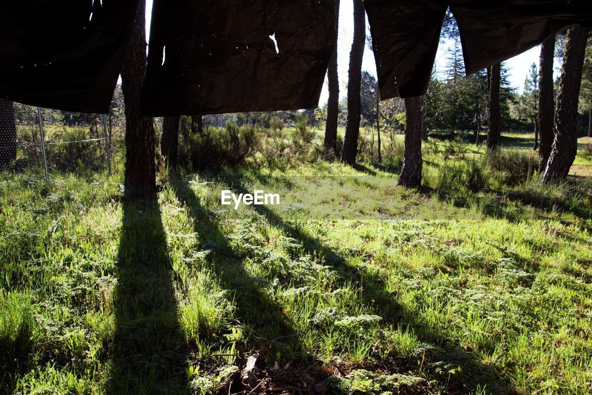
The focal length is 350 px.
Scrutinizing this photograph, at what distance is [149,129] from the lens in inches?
277

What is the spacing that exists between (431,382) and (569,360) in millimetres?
1147

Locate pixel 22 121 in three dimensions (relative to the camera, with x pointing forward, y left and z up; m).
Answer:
(11.13, 8.67, 2.41)

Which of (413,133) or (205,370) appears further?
(413,133)

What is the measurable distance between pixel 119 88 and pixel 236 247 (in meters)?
21.3

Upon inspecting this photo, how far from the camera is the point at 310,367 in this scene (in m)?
2.48

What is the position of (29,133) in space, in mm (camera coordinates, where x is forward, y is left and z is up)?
(11508, 8731, 2094)

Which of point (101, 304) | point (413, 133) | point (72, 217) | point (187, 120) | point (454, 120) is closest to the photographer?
point (101, 304)

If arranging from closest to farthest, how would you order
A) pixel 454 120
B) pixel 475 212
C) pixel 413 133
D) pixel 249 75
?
1. pixel 249 75
2. pixel 475 212
3. pixel 413 133
4. pixel 454 120

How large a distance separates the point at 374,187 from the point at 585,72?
26463mm

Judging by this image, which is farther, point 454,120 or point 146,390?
point 454,120

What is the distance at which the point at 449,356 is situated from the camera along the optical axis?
2.71 m

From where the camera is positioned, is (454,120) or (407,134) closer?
(407,134)

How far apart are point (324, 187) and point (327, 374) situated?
6.46 m

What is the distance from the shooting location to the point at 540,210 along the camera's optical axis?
7.07 meters

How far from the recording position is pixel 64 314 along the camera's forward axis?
9.43 feet

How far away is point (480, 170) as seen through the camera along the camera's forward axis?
30.8ft

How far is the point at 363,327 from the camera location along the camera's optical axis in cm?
303

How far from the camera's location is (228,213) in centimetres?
604

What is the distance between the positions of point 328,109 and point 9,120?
34.1 ft

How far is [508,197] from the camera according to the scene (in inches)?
320

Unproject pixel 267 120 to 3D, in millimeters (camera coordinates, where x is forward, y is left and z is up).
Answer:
(30500, 2513, 6715)

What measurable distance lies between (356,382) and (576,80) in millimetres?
9658
